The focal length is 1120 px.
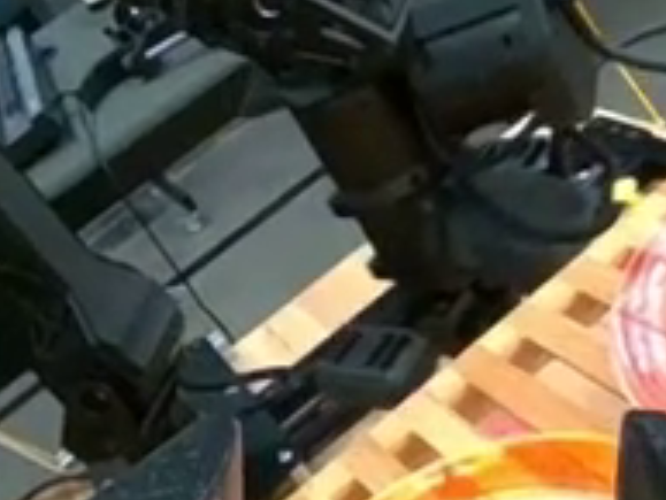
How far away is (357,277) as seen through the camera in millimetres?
857

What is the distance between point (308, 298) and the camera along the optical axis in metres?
0.874

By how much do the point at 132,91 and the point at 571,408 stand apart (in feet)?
2.405

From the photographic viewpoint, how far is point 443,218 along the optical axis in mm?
518

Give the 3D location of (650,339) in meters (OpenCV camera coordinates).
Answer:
(0.103, 0.029, 0.362)

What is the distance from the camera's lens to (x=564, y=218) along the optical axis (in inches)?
20.21

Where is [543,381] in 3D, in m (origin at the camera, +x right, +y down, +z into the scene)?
(0.074, 0.046, 0.392)

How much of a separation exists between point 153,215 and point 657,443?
3492 mm

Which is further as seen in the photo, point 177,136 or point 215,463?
point 177,136

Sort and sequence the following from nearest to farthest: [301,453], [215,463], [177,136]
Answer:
[215,463] → [301,453] → [177,136]

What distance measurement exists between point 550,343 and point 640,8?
2723mm

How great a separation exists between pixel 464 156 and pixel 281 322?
0.377 meters

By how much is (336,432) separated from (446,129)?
28.5cm

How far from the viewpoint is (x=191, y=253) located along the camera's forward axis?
313.2cm

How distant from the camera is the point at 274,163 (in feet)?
11.022

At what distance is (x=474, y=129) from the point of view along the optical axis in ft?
1.630

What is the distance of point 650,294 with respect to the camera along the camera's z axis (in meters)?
0.377

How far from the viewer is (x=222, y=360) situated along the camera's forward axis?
0.814 m

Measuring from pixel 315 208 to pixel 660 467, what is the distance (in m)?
2.864

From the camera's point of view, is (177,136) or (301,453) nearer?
(301,453)

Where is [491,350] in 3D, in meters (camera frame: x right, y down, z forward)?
(0.060, 0.038, 0.422)

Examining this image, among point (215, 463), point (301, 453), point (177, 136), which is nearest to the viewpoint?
point (215, 463)
